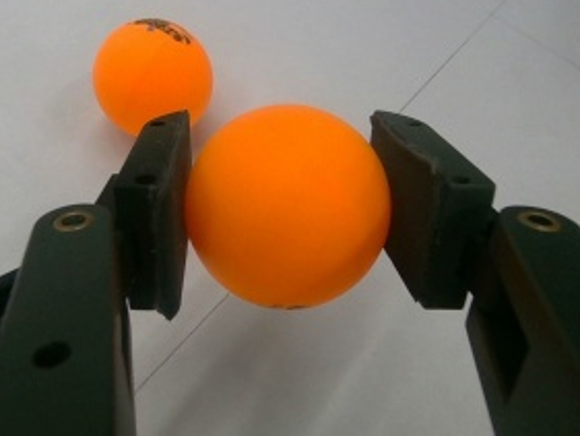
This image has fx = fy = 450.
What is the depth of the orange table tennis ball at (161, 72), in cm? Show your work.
Real span ≈ 3.7 cm
Edges: (96, 86), (209, 62)
Span in pixels = √((209 − 96)² + (86 − 62)²) = 116 px
Distance from the camera = focal length × real span ÷ span in pixels = 450 × 3.7 ÷ 116 = 14.4 cm
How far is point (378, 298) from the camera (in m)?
0.145
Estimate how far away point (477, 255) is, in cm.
7.8
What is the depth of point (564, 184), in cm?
17.2
